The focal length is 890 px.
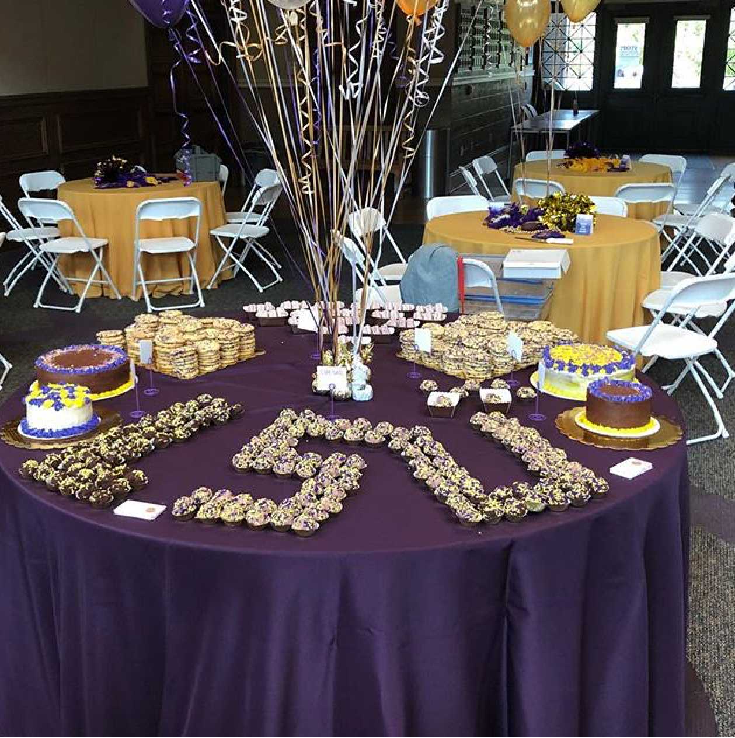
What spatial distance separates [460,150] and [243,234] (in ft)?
18.9

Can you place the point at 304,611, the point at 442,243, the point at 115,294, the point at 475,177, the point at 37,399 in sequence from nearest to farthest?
the point at 304,611 < the point at 37,399 < the point at 442,243 < the point at 115,294 < the point at 475,177

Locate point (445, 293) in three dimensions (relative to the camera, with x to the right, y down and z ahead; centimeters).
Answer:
(31, -30, 352)

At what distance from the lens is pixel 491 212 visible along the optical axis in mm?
4902

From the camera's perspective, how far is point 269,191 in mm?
6742

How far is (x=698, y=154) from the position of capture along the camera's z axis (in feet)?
51.6

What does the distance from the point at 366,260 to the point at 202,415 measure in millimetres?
555

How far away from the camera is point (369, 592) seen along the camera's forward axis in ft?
5.24

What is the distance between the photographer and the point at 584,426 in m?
2.11

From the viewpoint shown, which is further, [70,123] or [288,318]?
[70,123]

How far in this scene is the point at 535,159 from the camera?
25.6 feet

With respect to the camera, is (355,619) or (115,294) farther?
(115,294)

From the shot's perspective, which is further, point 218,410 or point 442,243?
point 442,243

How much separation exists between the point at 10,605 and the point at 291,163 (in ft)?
3.81

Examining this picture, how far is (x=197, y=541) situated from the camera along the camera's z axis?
1638mm

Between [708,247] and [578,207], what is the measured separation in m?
4.09

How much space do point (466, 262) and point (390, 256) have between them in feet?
12.4

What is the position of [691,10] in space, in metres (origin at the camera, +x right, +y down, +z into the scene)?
(5.56, -6.15, 15.20)

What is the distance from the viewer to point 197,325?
2727mm

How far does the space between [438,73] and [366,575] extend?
10275 millimetres

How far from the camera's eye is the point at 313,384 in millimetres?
2389

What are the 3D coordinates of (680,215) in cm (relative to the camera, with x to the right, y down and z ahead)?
(236, -116, 669)

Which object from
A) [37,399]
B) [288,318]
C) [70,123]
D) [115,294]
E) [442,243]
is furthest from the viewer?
[70,123]
